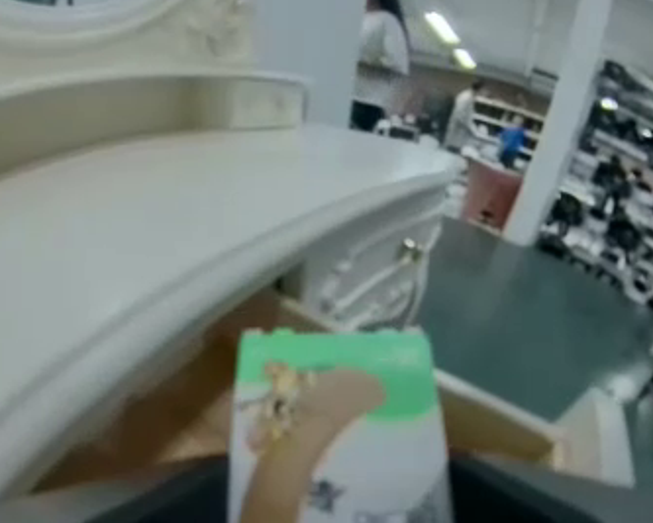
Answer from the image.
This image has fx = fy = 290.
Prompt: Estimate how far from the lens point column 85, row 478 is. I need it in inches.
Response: 5 inches

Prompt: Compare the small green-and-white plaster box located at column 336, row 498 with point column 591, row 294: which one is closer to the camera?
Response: the small green-and-white plaster box located at column 336, row 498

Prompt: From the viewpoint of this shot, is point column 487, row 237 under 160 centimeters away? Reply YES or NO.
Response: NO

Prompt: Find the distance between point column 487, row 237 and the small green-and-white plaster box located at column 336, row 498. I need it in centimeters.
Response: 259 centimeters

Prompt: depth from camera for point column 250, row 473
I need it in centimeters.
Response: 7 centimeters

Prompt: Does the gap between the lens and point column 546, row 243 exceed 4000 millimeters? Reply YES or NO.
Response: NO

